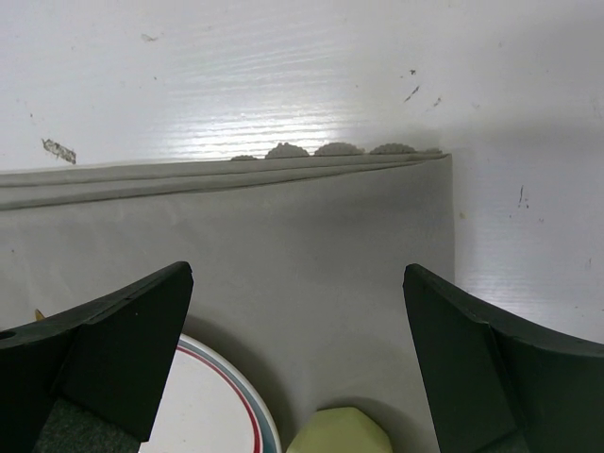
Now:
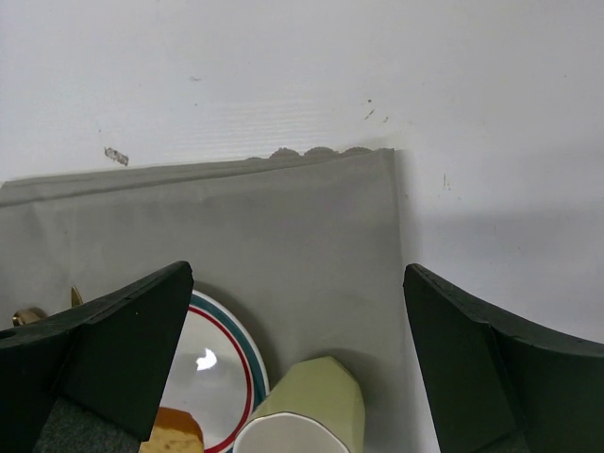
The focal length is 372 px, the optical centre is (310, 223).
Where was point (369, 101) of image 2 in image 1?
[412, 72]
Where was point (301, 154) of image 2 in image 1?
[311, 153]
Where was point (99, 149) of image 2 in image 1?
[35, 141]
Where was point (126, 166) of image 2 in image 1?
[75, 165]
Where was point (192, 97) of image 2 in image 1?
[149, 67]
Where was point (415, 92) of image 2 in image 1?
[487, 57]
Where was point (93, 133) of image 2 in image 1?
[23, 118]
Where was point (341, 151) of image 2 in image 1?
[368, 149]
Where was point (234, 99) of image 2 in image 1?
[209, 69]
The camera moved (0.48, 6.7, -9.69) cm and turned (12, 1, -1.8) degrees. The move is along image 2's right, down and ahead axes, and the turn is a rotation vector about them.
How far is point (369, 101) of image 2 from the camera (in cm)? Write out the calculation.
Match in image 1: (412, 72)
Lens distortion: small
With the camera's turn undone = (412, 72) rotated by (-12, -1, 1.8) degrees = (403, 160)
Parallax in y = 160 - 101 = 59 px
Pixels from centre = 160 - 223 = -63 px
Depth = (focal length * move down - pixels from centre * move ahead) / parallax = (372 * 6.7 - (-63) * (-9.69)) / 59 = (2492.4 - 610.47) / 59 = 1881.93 / 59 = 31.9 cm
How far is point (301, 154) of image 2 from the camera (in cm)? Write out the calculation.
Match in image 1: (311, 153)
Lens distortion: small
With the camera's turn undone = (311, 153) rotated by (-12, -1, 1.8) degrees = (305, 232)
Parallax in y = 232 - 154 = 78 px
Pixels from centre = 232 - 223 = 9 px
Depth = (focal length * move down - pixels from centre * move ahead) / parallax = (372 * 6.7 - 9 * (-9.69)) / 78 = (2492.4 - (-87.21)) / 78 = 2579.61 / 78 = 33.1 cm
